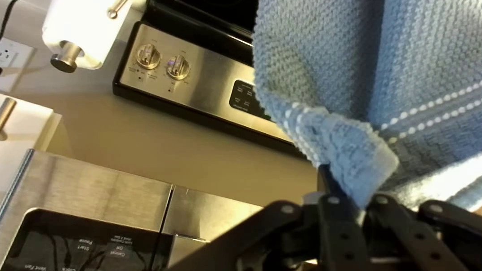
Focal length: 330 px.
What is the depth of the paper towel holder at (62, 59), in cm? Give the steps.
Physical size ≈ 5.3 cm
Opposite edges: (60, 70), (73, 43)
Size in the image = √((73 - 60)² + (70 - 43)²) = 30 px
Depth = focal length × physical size / size in the image = 330 × 5.3 / 30 = 58.3 cm
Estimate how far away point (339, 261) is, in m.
0.088
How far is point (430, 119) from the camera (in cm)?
16.3
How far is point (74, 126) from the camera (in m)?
0.727
